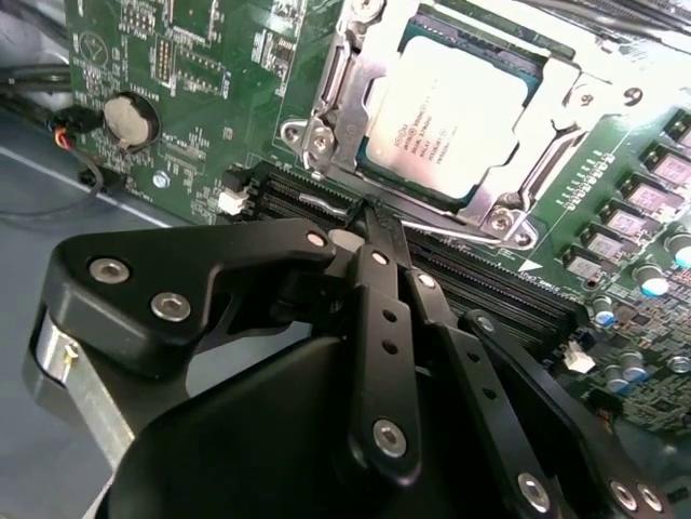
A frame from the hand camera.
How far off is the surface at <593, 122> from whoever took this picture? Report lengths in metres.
0.129
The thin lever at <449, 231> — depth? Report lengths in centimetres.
16.6
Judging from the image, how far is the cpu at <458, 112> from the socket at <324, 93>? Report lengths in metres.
0.045
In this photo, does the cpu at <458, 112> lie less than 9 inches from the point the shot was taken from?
Yes.
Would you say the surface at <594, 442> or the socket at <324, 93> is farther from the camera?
socket at <324, 93>
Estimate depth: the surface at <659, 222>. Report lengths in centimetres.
14.3
